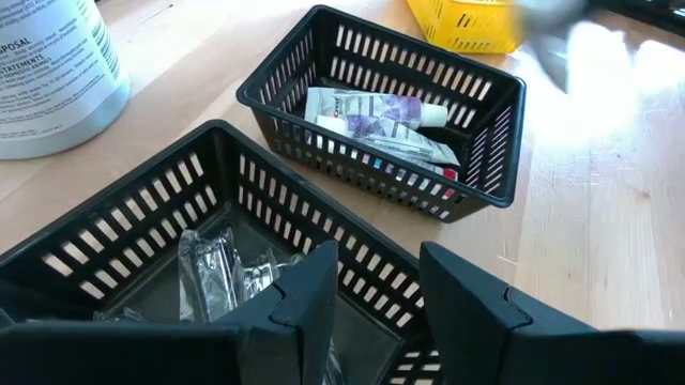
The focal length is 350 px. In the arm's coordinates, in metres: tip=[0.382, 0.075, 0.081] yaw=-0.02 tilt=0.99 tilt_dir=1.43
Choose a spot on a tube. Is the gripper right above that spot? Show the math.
Tube: at (334, 103)
Where the gripper would land: (336, 329)
Error right in the picture ≈ -0.007 m
Error up in the picture ≈ 0.153 m
Picture right, in the arm's axes = (cos(yaw), sin(yaw)) = (cos(-0.02), sin(-0.02)) = (1.000, -0.020)
Picture up, in the arm's axes = (-sin(yaw), cos(yaw)) = (0.020, 1.000)
Move = error right * picture right + error up * picture up = -0.007 * (1.000, -0.020) + 0.153 * (0.020, 1.000) = (-0.004, 0.153) m
New position = tip + move = (0.382, 0.075) + (-0.004, 0.153) = (0.378, 0.228) m
Length of the move = sqrt((-0.004)^2 + 0.153^2) = 0.153 m
Lined up (within 0.02 m)? 0.153 >= 0.02, so no
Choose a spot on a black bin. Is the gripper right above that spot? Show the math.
Black bin: at (338, 52)
Where the gripper would land: (336, 329)
Error right in the picture ≈ -0.007 m
Error up in the picture ≈ 0.189 m
Picture right, in the arm's axes = (cos(yaw), sin(yaw)) = (cos(-0.02), sin(-0.02)) = (1.000, -0.020)
Picture up, in the arm's axes = (-sin(yaw), cos(yaw)) = (0.020, 1.000)
Move = error right * picture right + error up * picture up = -0.007 * (1.000, -0.020) + 0.189 * (0.020, 1.000) = (-0.003, 0.189) m
New position = tip + move = (0.382, 0.075) + (-0.003, 0.189) = (0.379, 0.264) m
Length of the move = sqrt((-0.003)^2 + 0.189^2) = 0.189 m
Lined up (within 0.02 m)? 0.189 >= 0.02, so no
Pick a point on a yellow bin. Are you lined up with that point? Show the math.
Yellow bin: at (467, 26)
Where the gripper would land: (336, 329)
Error right in the picture ≈ 0.104 m
Error up in the picture ≈ 0.246 m
Picture right, in the arm's axes = (cos(yaw), sin(yaw)) = (cos(-0.02), sin(-0.02)) = (1.000, -0.020)
Picture up, in the arm's axes = (-sin(yaw), cos(yaw)) = (0.020, 1.000)
Move = error right * picture right + error up * picture up = 0.104 * (1.000, -0.020) + 0.246 * (0.020, 1.000) = (0.109, 0.244) m
New position = tip + move = (0.382, 0.075) + (0.109, 0.244) = (0.491, 0.319) m
Length of the move = sqrt(0.109^2 + 0.244^2) = 0.267 m
Lined up (within 0.02 m)? 0.267 >= 0.02, so no
